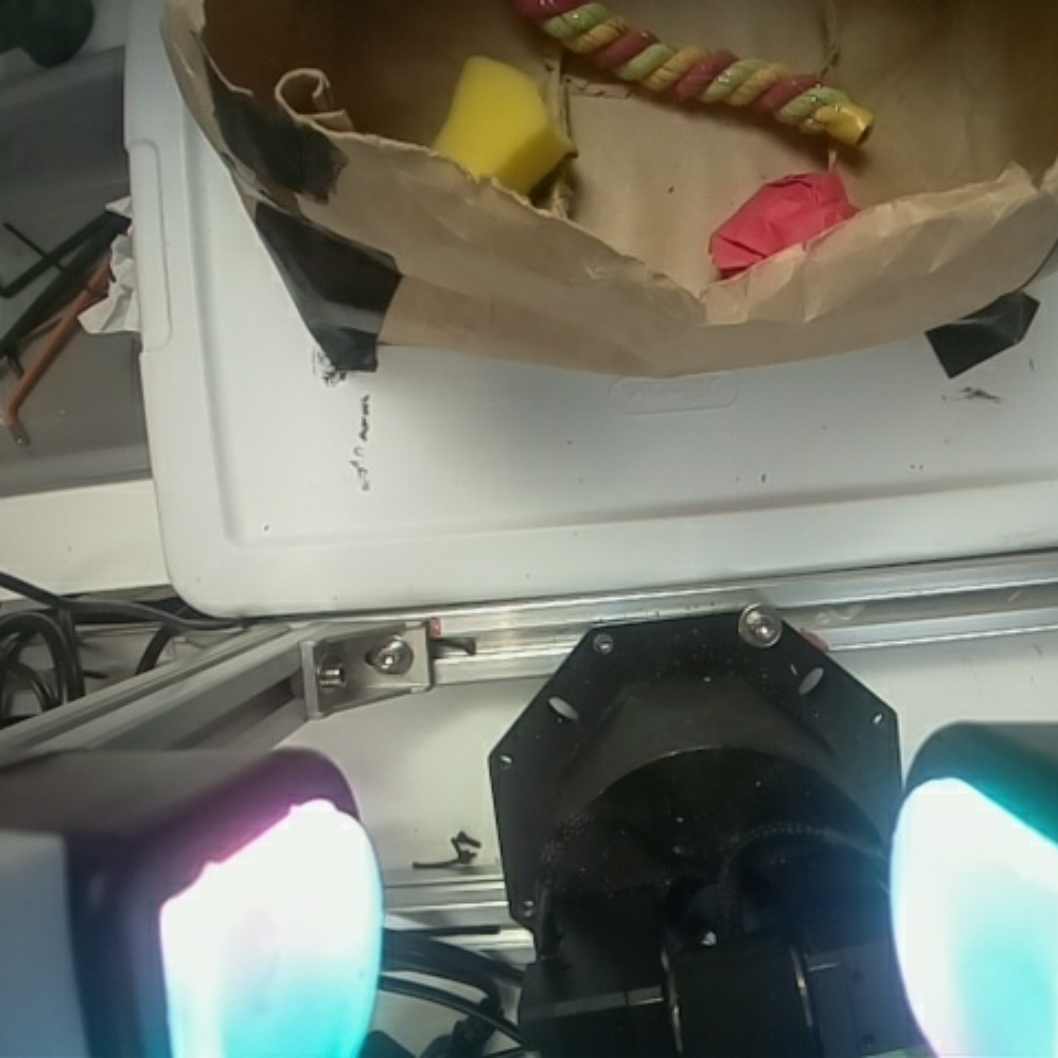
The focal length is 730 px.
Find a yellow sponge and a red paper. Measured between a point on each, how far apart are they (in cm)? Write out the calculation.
Yellow sponge: at (501, 133), depth ≈ 24.6 cm
Red paper: at (790, 210), depth ≈ 23.9 cm
Difference in the image plane ≈ 10.2 cm
Depth difference = 24.6 - 23.9 = 0.7 cm
Straight-line distance = √(difference in the image plane² + depth difference²) = √(10.2² + 0.7²) = 10.2 cm
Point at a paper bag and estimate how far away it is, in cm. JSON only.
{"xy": [1021, 142], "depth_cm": 26.0}
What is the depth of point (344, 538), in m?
0.291
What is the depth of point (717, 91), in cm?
26.7
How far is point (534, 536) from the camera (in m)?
0.288
